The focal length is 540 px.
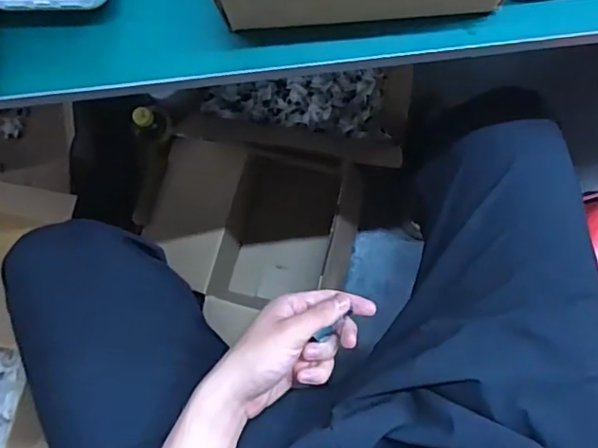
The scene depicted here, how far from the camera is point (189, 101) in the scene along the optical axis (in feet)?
3.18

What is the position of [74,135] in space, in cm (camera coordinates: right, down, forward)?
(-36.6, -15.0, 89.4)

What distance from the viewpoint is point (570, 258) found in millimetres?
493

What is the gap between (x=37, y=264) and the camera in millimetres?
548

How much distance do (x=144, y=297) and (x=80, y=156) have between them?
45.0 cm

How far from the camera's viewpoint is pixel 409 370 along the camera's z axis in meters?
0.48

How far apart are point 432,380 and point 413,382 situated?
0.02m

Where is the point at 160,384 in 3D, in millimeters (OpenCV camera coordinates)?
(-123, 139, 519)

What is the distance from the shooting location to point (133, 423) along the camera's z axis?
0.50m

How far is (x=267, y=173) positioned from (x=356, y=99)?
230 millimetres

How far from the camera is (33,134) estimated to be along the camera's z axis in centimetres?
113.7

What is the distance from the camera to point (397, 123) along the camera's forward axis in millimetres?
947

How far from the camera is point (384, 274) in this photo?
107.1cm

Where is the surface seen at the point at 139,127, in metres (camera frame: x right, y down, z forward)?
(-0.270, -0.171, 0.924)

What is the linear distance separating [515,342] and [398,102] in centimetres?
57.2

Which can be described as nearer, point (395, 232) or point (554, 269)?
point (554, 269)

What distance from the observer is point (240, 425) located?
48.6 centimetres

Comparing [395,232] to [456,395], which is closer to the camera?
[456,395]

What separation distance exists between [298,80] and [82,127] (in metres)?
0.37

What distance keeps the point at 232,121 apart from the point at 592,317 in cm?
66.8
